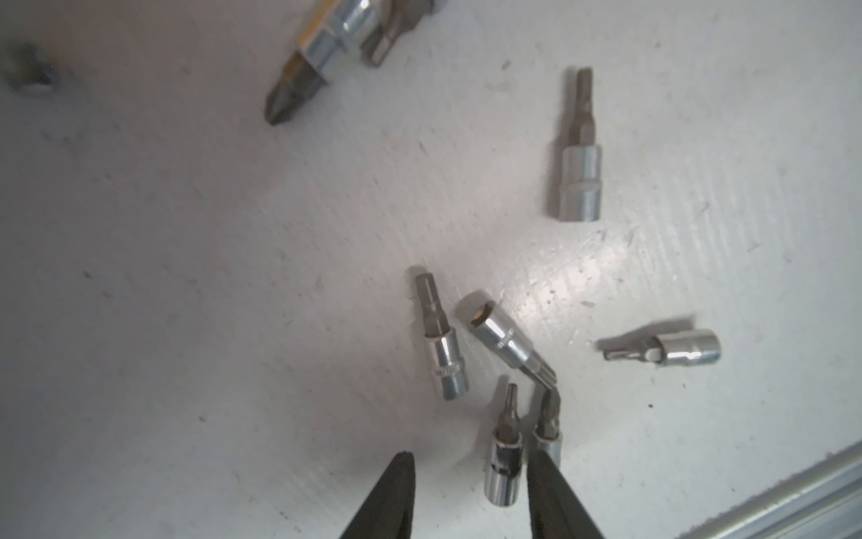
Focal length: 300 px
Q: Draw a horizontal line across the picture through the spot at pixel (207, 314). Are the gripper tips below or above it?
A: Below.
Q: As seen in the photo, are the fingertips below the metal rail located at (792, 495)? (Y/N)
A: N.
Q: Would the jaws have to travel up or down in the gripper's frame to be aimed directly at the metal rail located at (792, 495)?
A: Down.
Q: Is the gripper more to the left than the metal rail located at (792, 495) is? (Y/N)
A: Y
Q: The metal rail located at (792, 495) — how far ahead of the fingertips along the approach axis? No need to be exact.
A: 1 cm.
